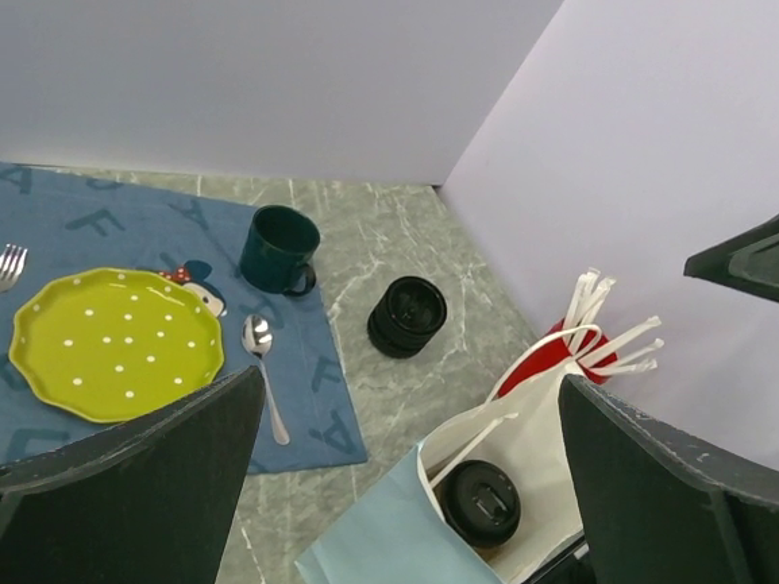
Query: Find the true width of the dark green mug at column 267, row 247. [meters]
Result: approx. 0.085 m
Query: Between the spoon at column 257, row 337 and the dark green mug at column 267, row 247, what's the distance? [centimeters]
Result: approx. 11.2 cm
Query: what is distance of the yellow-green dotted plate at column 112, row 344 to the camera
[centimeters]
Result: approx. 55.4 cm
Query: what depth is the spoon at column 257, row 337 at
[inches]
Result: approx. 25.2 in
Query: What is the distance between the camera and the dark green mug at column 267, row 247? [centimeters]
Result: approx. 65.2 cm
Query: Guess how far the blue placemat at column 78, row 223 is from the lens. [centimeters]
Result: approx. 62.8 cm
